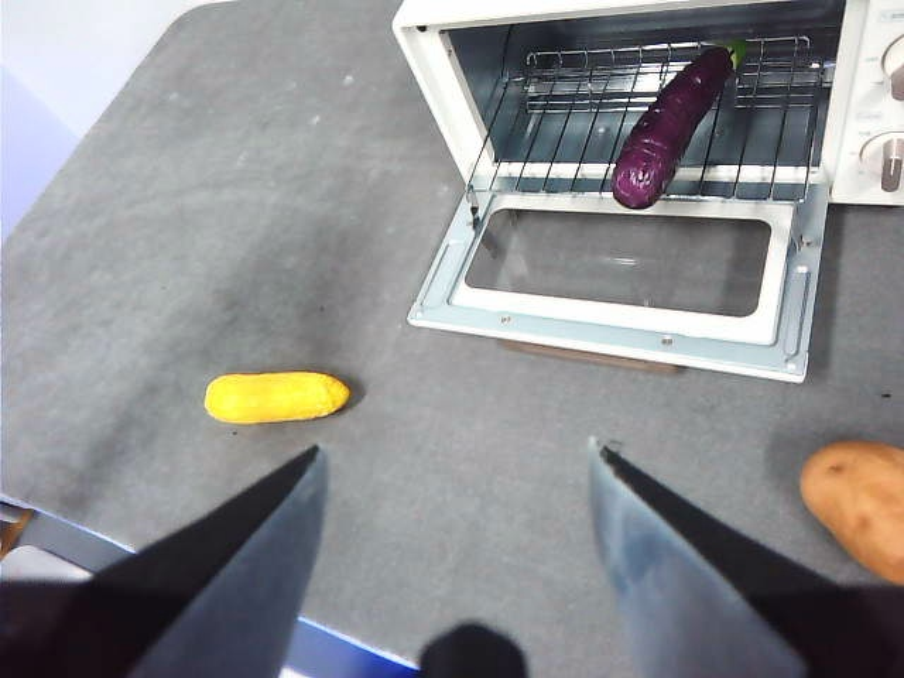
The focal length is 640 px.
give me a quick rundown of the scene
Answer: A white toaster oven sits open on a grey surface, with a purple eggplant resting on its wire rack. A yellow corn-shaped item lies to the left, and a brown potato-like item is at the right edge. The gripper's two fingers show at the bottom of the frame.
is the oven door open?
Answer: Yes, it's folded down.
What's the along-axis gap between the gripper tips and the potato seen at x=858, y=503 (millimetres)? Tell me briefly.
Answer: Something like 186 mm.
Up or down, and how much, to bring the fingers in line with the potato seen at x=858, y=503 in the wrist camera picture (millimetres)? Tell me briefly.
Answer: 138 mm down relative to the gripper axis.
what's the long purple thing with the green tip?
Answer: An eggplant, probably a toy one.
